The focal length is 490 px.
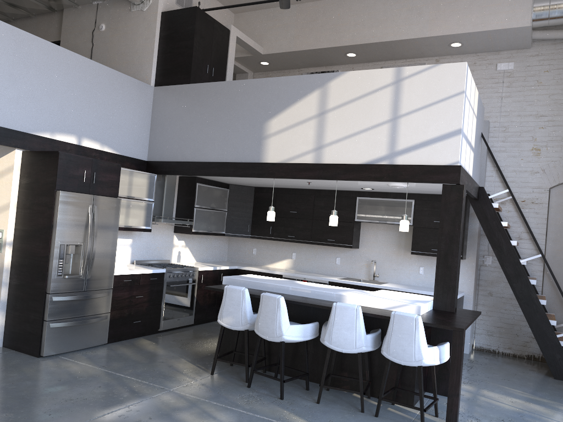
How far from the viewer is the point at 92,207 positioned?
5486 millimetres

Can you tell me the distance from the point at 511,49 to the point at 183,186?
17.9 feet

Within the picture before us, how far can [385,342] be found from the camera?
4.26m

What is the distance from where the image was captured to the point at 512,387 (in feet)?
18.3

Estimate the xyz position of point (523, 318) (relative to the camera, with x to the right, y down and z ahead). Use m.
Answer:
(3.55, 1.47, 7.15)

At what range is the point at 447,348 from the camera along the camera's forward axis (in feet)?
14.2

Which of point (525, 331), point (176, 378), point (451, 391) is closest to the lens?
point (451, 391)

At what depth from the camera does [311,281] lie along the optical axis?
7.58m

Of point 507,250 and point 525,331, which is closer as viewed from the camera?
point 507,250

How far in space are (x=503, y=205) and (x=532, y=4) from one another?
2.82 meters

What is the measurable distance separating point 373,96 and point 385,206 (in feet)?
7.57

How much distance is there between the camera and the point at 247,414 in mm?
4077

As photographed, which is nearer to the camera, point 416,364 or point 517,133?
point 416,364

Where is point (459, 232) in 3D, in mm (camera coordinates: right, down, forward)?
(1843, 147, 5051)

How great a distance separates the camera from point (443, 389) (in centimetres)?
503

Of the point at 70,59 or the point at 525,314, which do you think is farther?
the point at 525,314

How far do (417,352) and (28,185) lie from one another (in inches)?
173

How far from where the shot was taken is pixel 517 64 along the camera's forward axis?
741cm

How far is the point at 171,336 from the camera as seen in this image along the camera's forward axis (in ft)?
21.6

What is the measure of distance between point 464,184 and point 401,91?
1.24m

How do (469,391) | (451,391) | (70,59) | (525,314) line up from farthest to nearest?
1. (525,314)
2. (70,59)
3. (469,391)
4. (451,391)

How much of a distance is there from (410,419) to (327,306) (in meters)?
1.22

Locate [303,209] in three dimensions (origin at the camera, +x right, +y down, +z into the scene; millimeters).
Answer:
(362, -158, 8123)
